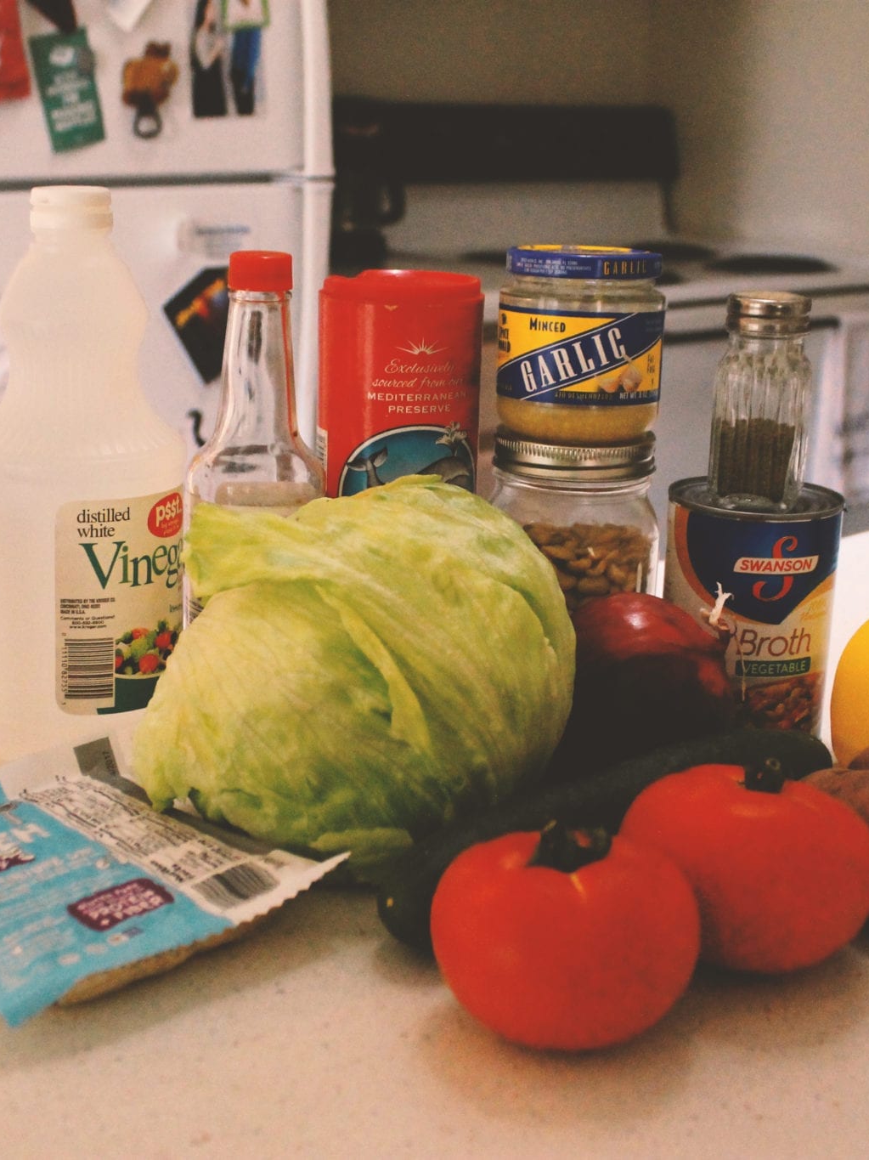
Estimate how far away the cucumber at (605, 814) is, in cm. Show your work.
Endpoints: (386, 928), (805, 734)
Actual size ≈ 21.9 cm
Size in pixels = √((805 - 386)² + (928 - 734)²) = 462 px
Focal length ≈ 1390 px
Depth = focal length · actual size / size in pixels = 1390 · 21.9 / 462 = 65.9 cm
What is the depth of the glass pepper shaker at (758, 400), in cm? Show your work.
Endpoints: (769, 291), (753, 509)
Actual size ≈ 12.9 cm
Size in pixels = √((769 - 753)² + (509 - 291)²) = 219 px
Depth = focal length · actual size / size in pixels = 1390 · 12.9 / 219 = 81.9 cm
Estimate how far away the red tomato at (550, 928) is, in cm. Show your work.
Endpoints: (431, 936), (700, 936)
Actual size ≈ 10.5 cm
Size in pixels = 700 - 431 = 269 px
Depth = focal length · actual size / size in pixels = 1390 · 10.5 / 269 = 54.3 cm
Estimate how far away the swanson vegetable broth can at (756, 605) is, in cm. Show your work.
Endpoints: (807, 482), (807, 732)
Actual size ≈ 14.0 cm
Size in pixels = 732 - 482 = 250 px
Depth = focal length · actual size / size in pixels = 1390 · 14.0 / 250 = 77.8 cm
